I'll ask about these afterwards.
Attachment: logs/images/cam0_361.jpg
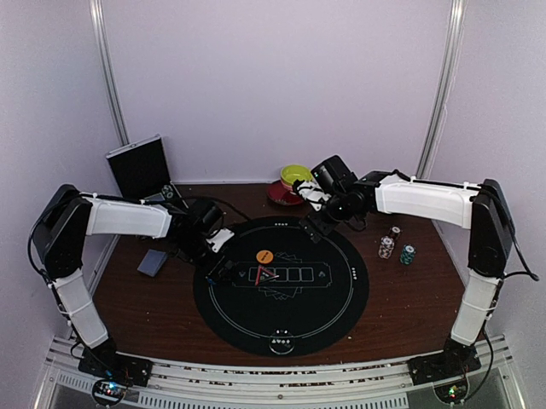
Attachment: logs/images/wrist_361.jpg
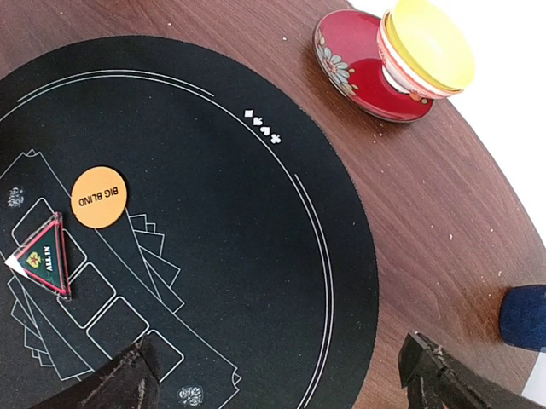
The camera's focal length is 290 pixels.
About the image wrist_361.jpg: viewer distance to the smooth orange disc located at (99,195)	19.7 centimetres
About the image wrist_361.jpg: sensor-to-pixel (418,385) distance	7.8 centimetres
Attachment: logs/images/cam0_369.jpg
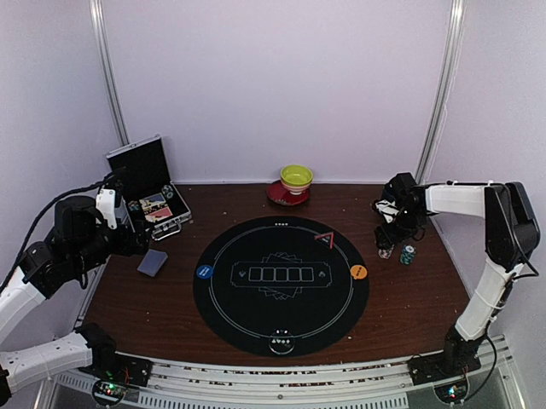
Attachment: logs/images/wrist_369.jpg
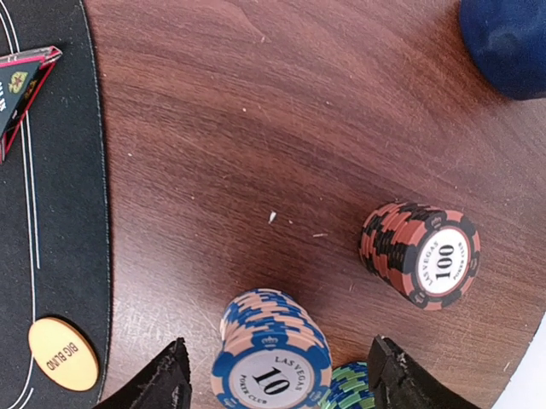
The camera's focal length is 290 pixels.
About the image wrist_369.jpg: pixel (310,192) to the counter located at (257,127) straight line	3.7 centimetres
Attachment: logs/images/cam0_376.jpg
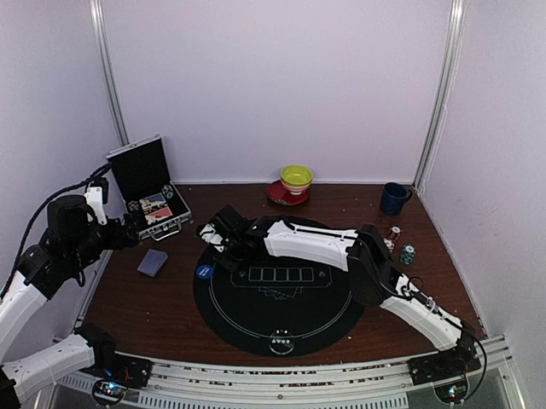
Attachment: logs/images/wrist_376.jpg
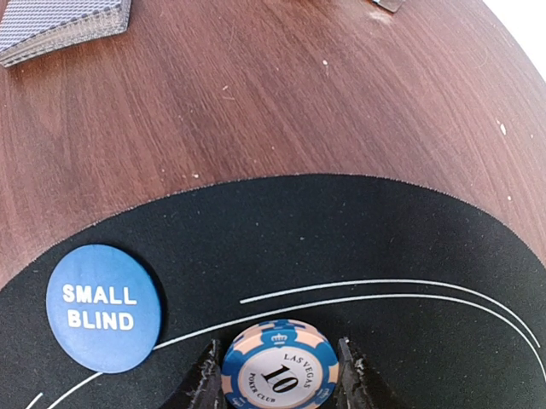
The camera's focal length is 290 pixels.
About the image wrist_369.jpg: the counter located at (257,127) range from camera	12.5 centimetres
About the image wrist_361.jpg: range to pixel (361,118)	27.6 centimetres
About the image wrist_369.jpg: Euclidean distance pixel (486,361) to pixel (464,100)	18.4 centimetres
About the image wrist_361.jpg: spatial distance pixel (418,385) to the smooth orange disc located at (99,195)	23.2 centimetres
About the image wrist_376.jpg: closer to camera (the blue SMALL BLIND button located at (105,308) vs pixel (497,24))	The blue SMALL BLIND button located at (105,308)
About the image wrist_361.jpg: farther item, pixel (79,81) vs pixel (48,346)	Pixel (79,81)
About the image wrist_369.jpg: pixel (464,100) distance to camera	13.5 centimetres
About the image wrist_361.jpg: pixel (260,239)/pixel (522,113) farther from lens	Pixel (522,113)
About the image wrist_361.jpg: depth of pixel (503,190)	32.2 centimetres
